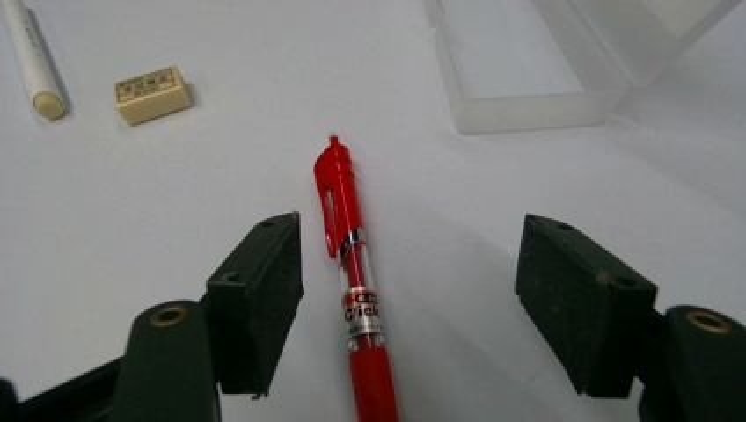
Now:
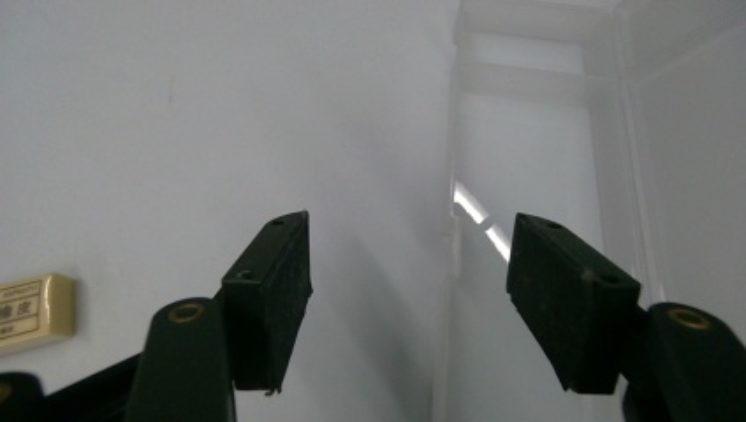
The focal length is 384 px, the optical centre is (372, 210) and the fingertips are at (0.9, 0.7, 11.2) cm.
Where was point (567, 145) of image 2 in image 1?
out of view
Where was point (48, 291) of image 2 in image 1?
[175, 73]
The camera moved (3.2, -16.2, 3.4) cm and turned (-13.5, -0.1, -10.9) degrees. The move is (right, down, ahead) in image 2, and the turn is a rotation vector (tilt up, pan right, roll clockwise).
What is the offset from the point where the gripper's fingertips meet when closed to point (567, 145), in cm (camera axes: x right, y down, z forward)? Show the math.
In image 1: out of view, so can't triangulate
Estimated depth ≈ 17.6 cm
Right of the camera = (x - centre x) × depth / focal length = (567 - 372) × 17.6 / 384 = 8.9 cm
Down from the camera = (y - centre y) × depth / focal length = (145 - 210) × 17.6 / 384 = -3.0 cm
From the fingertips = (right, down, depth) - fingertips = (8.9, -3.0, 17.6) - (0.9, 0.7, 11.2) = (8.0, -3.7, 6.4) cm
If I closed now, would that point be between the fingertips? no
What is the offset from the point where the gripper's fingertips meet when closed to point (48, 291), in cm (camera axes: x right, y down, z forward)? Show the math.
In image 1: (175, 73)
Lens distortion: small
Corrected for the turn = (175, 73) rotated by (13.5, 0.1, 10.9) degrees = (192, -82)
Shift in y = -82 - 291 = -373 px
Pixels from centre = -82 - 210 = -292 px
Depth = (focal length × move down - pixels from centre × move ahead) / shift = (384 × (-16.2) - (-292) × 3.4) / (-373) = (-6220.8 - (-992.8)) / (-373) = -5228 / (-373) = 14.0 cm
Right of the camera ≈ -12.0 cm
Down from the camera ≈ 3.0 cm
From the fingertips = (right, down, depth) - fingertips = (-12.0, 3.0, 14.0) - (0.9, 0.7, 11.2) = (-12.9, 2.3, 2.8) cm
If I closed now, would that point be between the fingertips? no
